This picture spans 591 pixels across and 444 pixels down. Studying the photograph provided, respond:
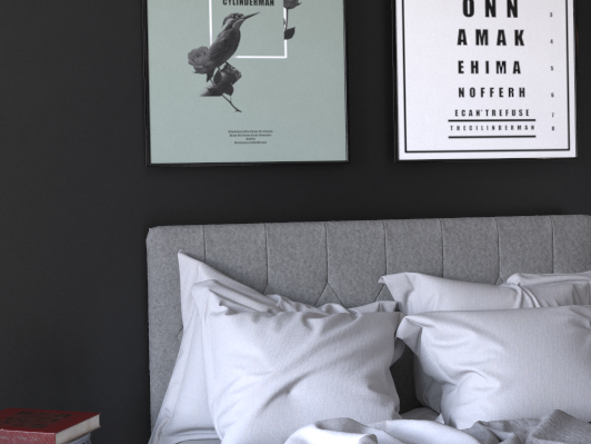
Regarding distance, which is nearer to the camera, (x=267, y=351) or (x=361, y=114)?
(x=267, y=351)

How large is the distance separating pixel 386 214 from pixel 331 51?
675 mm

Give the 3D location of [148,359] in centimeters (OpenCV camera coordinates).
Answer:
(-56, 52, 374)

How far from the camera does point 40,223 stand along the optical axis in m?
3.64

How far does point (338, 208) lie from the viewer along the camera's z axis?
3.89 m

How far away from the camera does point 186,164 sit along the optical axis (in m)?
3.70

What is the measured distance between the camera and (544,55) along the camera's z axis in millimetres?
3999

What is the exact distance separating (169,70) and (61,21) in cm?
44

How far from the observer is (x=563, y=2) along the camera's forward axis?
13.2 ft

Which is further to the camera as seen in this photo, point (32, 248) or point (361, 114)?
point (361, 114)

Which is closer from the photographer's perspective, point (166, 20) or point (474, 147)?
point (166, 20)

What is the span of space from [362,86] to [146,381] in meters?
1.42

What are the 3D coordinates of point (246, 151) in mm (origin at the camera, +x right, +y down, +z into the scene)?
(-189, -267, 3752)

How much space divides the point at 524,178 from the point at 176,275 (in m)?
1.50

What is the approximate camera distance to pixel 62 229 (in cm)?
366

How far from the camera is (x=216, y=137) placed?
12.2 feet

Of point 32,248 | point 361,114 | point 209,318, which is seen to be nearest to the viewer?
point 209,318

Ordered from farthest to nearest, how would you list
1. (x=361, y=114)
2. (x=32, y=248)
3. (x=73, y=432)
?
(x=361, y=114) → (x=32, y=248) → (x=73, y=432)

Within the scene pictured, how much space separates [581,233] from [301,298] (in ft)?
3.84

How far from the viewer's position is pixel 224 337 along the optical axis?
325cm

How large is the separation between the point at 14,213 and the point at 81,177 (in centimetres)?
28

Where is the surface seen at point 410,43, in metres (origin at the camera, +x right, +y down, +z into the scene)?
(0.45, -0.70, 3.88)

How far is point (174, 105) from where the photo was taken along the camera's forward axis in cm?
369
